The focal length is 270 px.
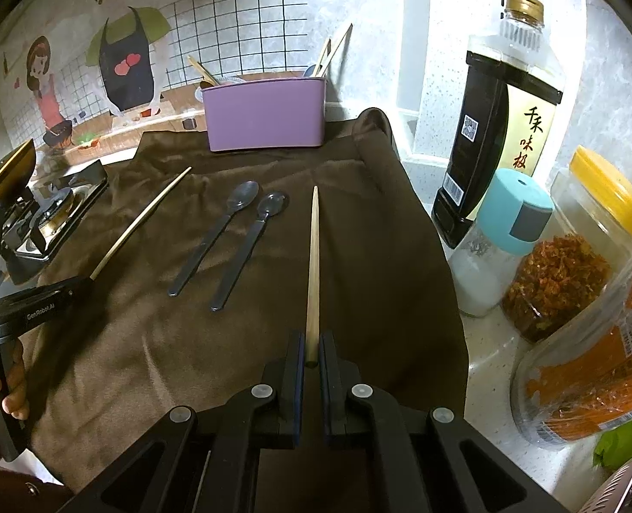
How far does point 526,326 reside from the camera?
0.17 m

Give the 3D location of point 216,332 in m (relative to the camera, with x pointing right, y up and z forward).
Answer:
(-0.076, -0.058, 0.187)

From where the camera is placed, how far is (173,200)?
0.999ft

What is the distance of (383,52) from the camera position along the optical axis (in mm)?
330

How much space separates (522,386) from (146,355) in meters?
0.29

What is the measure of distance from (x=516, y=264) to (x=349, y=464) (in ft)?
0.58

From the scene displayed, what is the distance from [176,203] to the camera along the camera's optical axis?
0.987 ft

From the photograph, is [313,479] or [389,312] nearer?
[313,479]

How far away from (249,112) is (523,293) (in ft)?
1.31

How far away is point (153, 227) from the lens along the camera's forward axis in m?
0.27

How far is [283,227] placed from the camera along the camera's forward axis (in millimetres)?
263

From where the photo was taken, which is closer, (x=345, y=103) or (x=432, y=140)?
(x=432, y=140)

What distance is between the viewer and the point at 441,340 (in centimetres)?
14.5

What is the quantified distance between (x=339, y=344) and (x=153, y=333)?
0.15 m

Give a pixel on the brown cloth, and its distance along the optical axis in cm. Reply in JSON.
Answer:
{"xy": [378, 237], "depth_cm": 24.3}

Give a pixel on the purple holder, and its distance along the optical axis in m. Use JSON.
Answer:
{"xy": [266, 112], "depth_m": 0.336}

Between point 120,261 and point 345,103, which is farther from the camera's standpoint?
point 345,103

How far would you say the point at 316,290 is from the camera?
147 millimetres

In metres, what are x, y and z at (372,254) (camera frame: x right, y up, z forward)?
(0.049, 0.002, 0.229)
